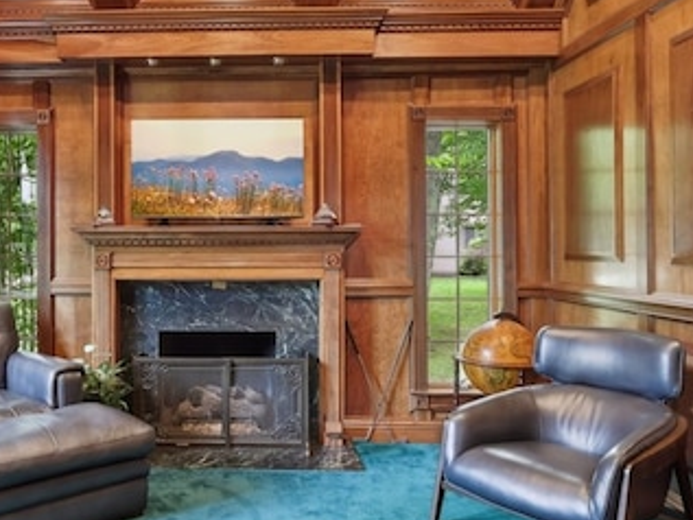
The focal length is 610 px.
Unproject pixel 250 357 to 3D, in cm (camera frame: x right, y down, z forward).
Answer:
(-70, 69, 430)

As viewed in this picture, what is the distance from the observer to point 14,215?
432 centimetres

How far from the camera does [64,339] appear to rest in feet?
14.1

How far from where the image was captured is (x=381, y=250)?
460cm

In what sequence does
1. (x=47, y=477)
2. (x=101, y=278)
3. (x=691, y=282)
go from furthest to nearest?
(x=101, y=278)
(x=691, y=282)
(x=47, y=477)

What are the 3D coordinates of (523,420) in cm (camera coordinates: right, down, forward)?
(85, 80, 331)

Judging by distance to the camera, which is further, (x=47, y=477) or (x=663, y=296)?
(x=663, y=296)

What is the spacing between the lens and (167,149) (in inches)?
168

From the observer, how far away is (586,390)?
336cm

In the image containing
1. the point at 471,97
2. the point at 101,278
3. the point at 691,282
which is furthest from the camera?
the point at 471,97

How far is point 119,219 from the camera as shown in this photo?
4.18 m

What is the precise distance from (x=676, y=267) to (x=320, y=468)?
2.22 meters

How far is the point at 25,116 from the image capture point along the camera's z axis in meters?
4.20

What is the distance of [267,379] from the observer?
4137 mm

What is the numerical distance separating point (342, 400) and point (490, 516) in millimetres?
1307

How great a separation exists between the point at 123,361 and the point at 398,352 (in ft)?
6.49

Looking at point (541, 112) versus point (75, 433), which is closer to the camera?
point (75, 433)

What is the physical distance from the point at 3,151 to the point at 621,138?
4.19 meters

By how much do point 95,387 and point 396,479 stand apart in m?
1.94

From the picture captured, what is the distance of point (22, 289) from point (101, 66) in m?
1.78

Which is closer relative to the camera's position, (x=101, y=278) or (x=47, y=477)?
(x=47, y=477)

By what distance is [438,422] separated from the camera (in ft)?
15.1

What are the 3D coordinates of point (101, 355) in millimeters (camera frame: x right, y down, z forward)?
(-1659, 643, 3930)
